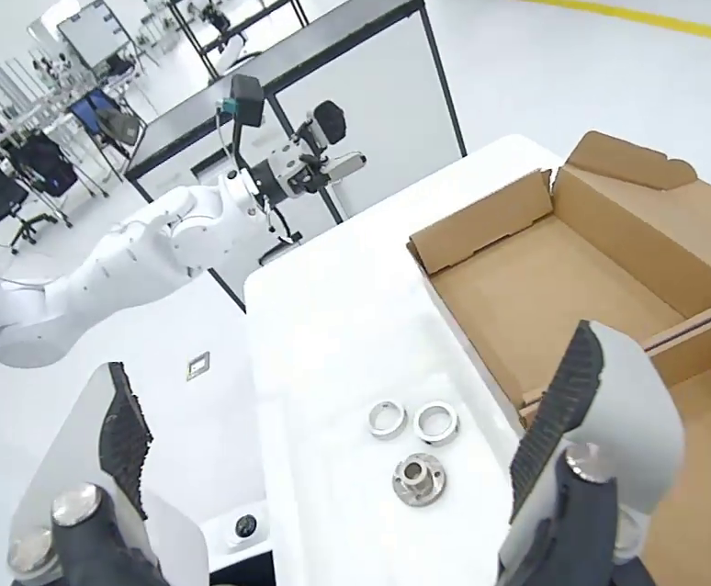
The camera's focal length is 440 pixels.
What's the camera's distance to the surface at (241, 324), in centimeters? Roughly 186.8 centimeters
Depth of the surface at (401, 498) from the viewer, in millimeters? Roughly 431 millimeters
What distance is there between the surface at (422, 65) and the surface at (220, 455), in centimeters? Roughly 125.2 centimeters
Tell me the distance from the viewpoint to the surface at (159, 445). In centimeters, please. Roughly 156.0 centimeters
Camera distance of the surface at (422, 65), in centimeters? Roughly 99.4 centimeters
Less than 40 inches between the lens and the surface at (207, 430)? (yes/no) No
